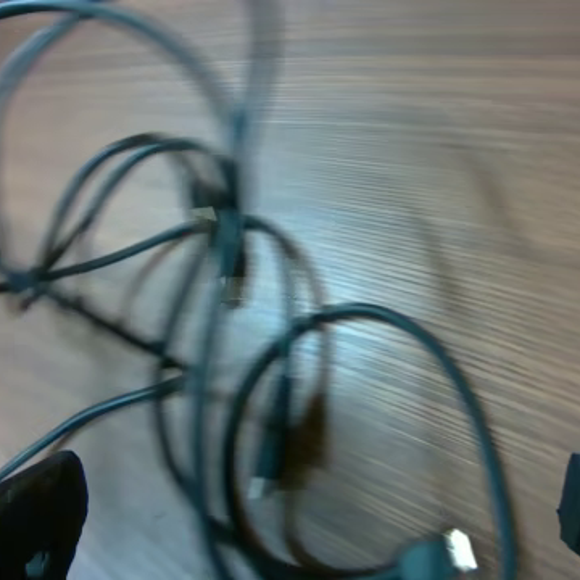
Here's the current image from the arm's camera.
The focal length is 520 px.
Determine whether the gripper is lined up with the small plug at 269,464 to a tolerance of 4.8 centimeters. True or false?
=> False.
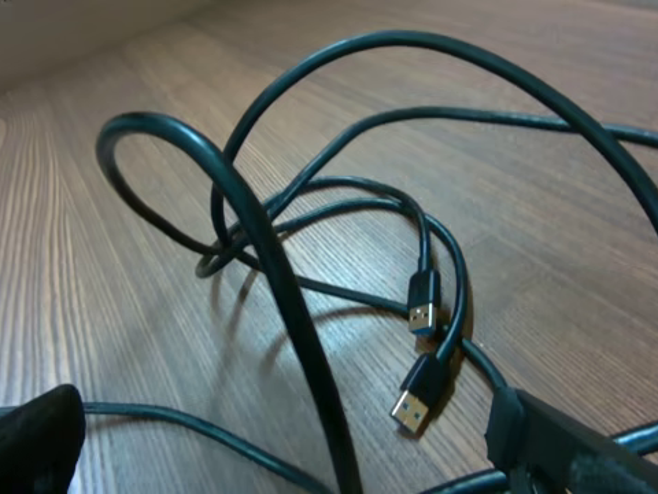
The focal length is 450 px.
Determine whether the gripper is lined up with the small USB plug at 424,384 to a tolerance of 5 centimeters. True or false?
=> False.
